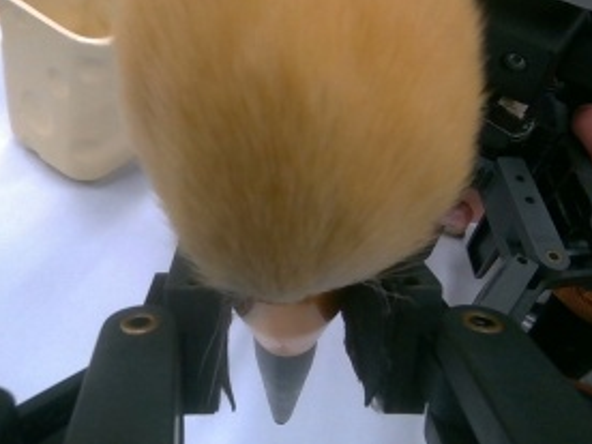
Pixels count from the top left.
**Question:** How far from the camera would you say the point at (x=282, y=3) is (millimeters)? Number only.
**Answer:** 50

**Question:** How far from the camera would you say the point at (x=567, y=112) is (millimeters)? Number only.
**Answer:** 206

**Question:** How far from the camera would you say the point at (x=78, y=65) is (millimeters)? Number only.
**Answer:** 237

**Question:** How far from the camera would you say the point at (x=16, y=39) is (millimeters)? Number only.
**Answer:** 239

